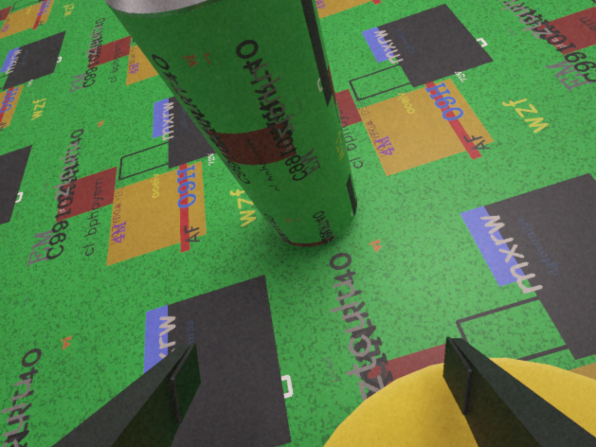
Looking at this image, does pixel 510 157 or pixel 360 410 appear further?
pixel 510 157

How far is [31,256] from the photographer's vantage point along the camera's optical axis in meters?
0.240

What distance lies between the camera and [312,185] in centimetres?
13.5

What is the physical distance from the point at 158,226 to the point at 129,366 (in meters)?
0.083

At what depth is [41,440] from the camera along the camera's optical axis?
0.576 ft

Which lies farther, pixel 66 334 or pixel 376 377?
pixel 66 334

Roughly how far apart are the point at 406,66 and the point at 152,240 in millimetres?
211

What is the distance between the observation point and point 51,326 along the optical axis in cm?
20.7

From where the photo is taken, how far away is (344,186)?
15.3 cm

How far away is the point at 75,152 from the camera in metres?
0.284

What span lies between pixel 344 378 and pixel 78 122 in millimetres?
303

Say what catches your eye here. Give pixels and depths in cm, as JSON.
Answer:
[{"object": "can", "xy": [256, 100], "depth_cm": 9.6}]

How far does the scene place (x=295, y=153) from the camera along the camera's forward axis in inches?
4.64

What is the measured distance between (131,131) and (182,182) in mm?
82

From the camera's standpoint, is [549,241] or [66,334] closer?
[549,241]

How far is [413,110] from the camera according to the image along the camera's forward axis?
21.2 centimetres

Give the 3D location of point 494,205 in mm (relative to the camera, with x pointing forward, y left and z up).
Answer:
(167, -105, 10)

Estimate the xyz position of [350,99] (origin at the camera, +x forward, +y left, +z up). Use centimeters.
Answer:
(23.2, -3.8, 8.8)
